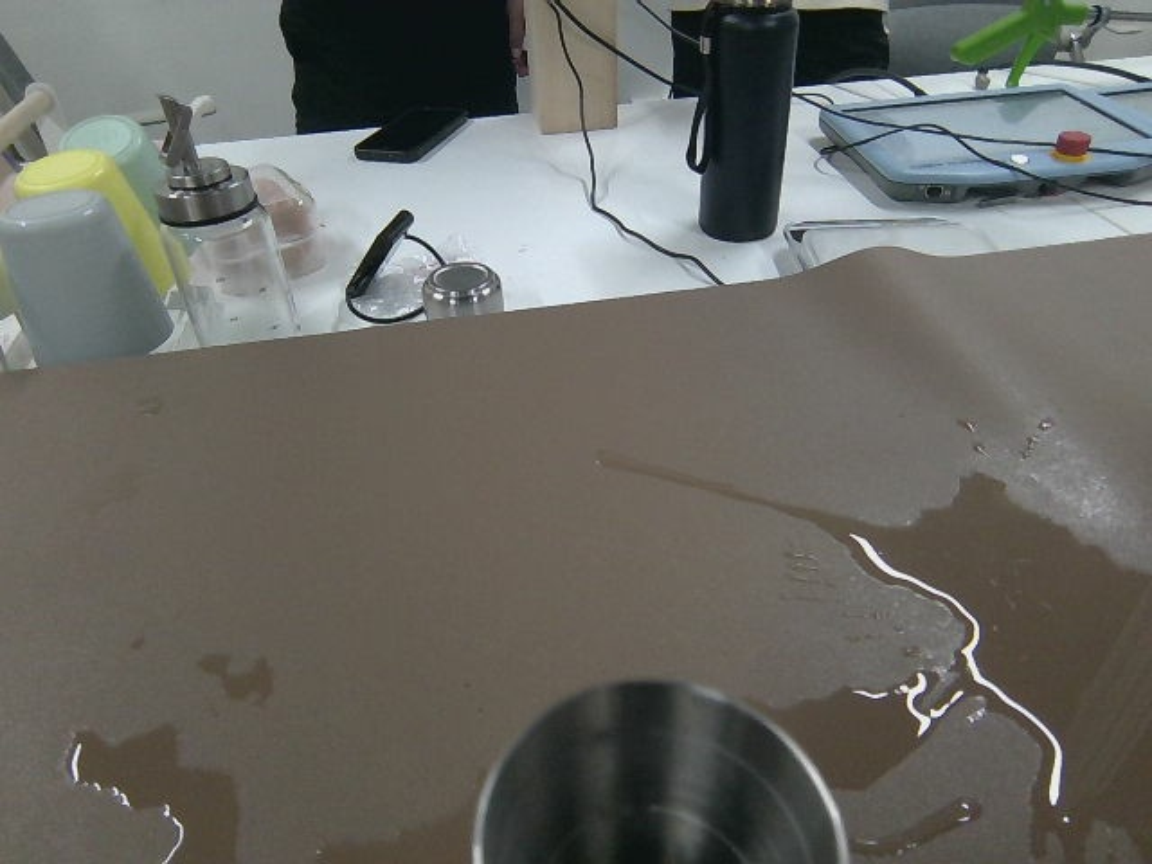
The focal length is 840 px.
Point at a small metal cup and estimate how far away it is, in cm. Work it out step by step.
Position in the image: (461, 288)
Opposite edges: (424, 293), (499, 284)
Apparent size = sqrt((499 - 424)**2 + (293 - 284)**2) = 76 px
Physical size ~ 5.3 cm
Depth = focal length * physical size / apparent size = 840 * 5.3 / 76 = 58.6 cm
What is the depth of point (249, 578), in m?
0.303
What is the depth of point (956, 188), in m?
0.780
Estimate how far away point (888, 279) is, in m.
0.446
